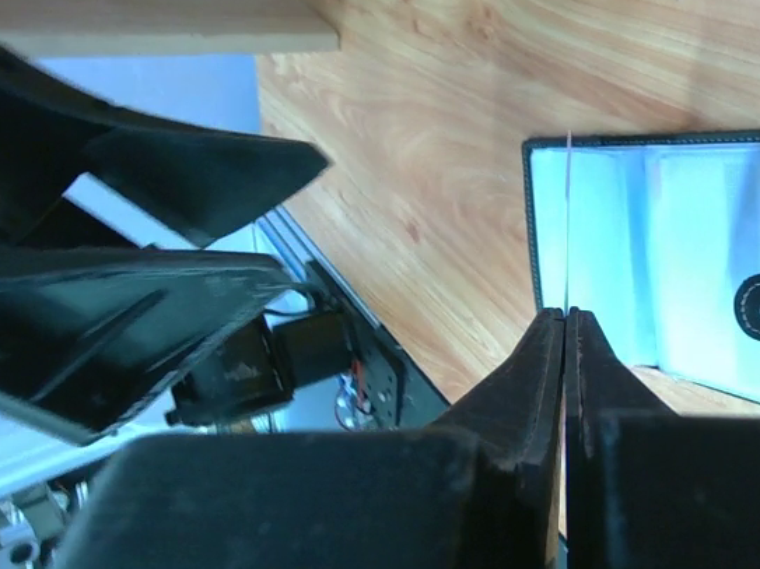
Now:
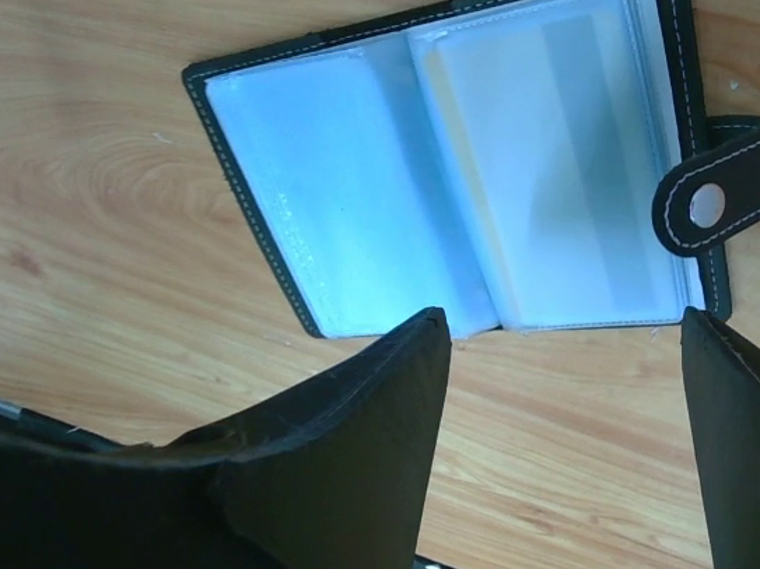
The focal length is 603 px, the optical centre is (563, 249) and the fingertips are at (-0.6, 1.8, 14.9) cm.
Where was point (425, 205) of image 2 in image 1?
[632, 264]
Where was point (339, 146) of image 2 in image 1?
[592, 210]
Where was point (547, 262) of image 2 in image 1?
[696, 327]
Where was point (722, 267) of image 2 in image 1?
out of view
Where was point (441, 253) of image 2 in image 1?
[634, 301]
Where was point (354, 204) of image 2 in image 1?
[589, 249]
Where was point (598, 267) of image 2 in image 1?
[728, 341]
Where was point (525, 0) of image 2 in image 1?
[719, 144]
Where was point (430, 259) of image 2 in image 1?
[624, 301]
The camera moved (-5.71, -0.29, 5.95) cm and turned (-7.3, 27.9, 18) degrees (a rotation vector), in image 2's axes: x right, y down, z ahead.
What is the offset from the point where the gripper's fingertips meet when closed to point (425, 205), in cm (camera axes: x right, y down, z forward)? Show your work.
In image 1: (632, 264)
Lens distortion: small
With the camera's turn undone = (632, 264) rotated by (7.3, -27.9, -18) degrees = (320, 210)
Disparity in x = 320 - 425 = -105 px
Pixels from centre = 320 - 563 = -243 px
Depth = (focal length * move right - pixels from centre * move ahead) / disparity = (603 * (-5.71) - (-243) * 5.95) / (-105) = (-3443.13 - (-1445.85)) / (-105) = -1997.28 / (-105) = 19.0 cm
Right of the camera = (x - centre x) * depth / focal length = (425 - 563) * 19.0 / 603 = -4.3 cm
Down from the camera = (y - centre y) * depth / focal length = (205 - 249) * 19.0 / 603 = -1.4 cm
From the fingertips = (right, down, depth) - fingertips = (-4.3, -1.4, 19.0) - (-0.6, 1.8, 14.9) = (-3.7, -3.2, 4.1) cm
Between the fingers? no
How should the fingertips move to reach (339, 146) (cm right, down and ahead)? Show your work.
In image 1: (592, 210)
Lens distortion: small
With the camera's turn undone = (592, 210) rotated by (7.3, -27.9, -18) degrees = (253, 166)
Disparity in x = 253 - 339 = -86 px
Pixels from centre = 253 - 563 = -310 px
Depth = (focal length * move right - pixels from centre * move ahead) / disparity = (603 * (-5.71) - (-310) * 5.95) / (-86) = (-3443.13 - (-1844.5)) / (-86) = -1598.63 / (-86) = 18.6 cm
Right of the camera = (x - centre x) * depth / focal length = (339 - 563) * 18.6 / 603 = -6.9 cm
Down from the camera = (y - centre y) * depth / focal length = (146 - 249) * 18.6 / 603 = -3.2 cm
From the fingertips = (right, down, depth) - fingertips = (-6.9, -3.2, 18.6) - (-0.6, 1.8, 14.9) = (-6.3, -5.0, 3.7) cm
Between the fingers? no
